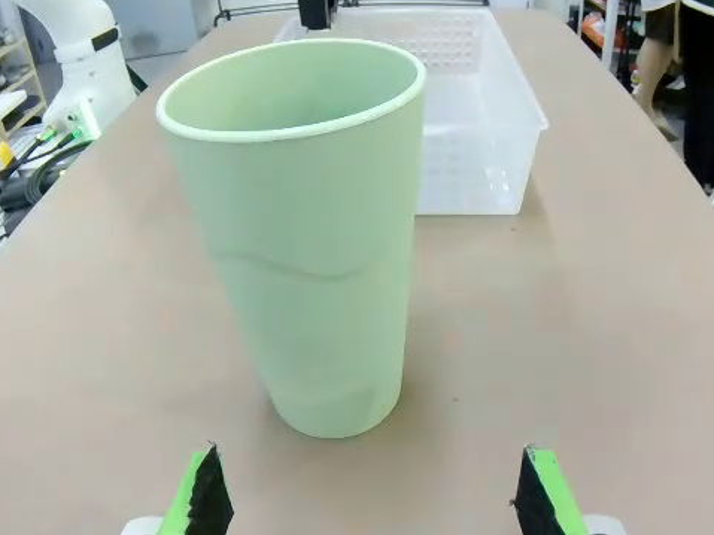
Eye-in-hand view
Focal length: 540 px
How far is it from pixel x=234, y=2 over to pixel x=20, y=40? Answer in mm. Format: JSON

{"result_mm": 1629}

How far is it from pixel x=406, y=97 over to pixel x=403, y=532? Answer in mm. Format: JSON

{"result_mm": 167}

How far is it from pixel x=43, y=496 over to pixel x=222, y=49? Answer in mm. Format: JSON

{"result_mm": 680}

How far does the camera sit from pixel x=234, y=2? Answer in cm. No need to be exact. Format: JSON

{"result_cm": 367}

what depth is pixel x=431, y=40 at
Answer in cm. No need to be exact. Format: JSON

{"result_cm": 54}

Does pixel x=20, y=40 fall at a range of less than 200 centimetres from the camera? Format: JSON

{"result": false}

